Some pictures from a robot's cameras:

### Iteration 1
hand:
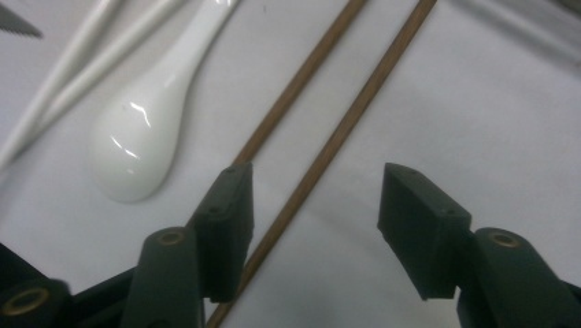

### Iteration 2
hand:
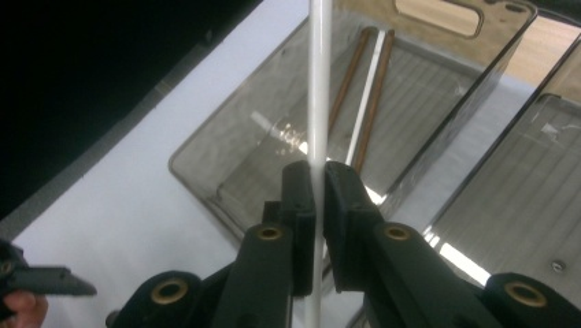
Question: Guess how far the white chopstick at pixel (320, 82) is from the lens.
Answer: 8.3cm

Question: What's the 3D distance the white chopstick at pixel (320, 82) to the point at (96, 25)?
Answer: 115.1cm

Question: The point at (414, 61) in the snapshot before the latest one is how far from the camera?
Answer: 14.2cm

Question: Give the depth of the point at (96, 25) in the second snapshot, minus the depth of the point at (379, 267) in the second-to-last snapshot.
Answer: 81.4cm

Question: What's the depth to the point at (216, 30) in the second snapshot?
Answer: 128.3cm

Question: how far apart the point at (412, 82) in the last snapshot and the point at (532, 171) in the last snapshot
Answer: 12.7cm

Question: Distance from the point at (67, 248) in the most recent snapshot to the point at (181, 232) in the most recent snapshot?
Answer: 14.6cm

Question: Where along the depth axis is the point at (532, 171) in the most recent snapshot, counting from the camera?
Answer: 23.2cm

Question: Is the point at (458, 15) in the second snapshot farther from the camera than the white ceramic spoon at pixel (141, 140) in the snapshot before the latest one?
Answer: yes

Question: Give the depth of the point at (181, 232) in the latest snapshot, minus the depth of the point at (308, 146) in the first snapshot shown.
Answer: 16.2cm

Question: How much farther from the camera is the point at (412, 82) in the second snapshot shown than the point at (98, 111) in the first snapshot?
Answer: 14.9cm

